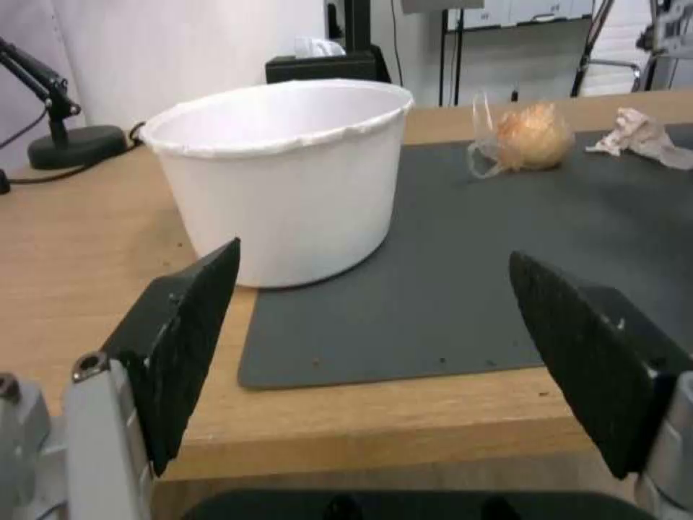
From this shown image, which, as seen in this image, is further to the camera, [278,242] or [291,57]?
[291,57]

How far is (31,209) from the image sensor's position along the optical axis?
0.440 m

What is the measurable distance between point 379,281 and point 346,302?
34mm

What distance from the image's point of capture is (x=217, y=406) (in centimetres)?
20.0

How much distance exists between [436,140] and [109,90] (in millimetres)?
696

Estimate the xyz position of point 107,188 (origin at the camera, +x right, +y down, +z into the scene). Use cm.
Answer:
(-33.3, -7.5, 48.1)

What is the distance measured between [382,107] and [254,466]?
0.272 meters

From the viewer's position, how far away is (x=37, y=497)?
0.066m

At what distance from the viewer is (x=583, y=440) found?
189 millimetres

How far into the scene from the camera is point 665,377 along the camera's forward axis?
69 millimetres

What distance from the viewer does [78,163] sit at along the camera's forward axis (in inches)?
22.16

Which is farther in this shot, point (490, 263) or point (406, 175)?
point (406, 175)

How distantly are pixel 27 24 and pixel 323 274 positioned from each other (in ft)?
2.584

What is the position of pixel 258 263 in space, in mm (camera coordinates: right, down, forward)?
(-65, 2, 256)

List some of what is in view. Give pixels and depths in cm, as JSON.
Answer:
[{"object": "bowl", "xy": [289, 172], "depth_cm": 22.3}]

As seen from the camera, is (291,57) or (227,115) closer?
(227,115)

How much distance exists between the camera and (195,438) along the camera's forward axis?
186 mm

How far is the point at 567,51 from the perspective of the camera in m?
2.879
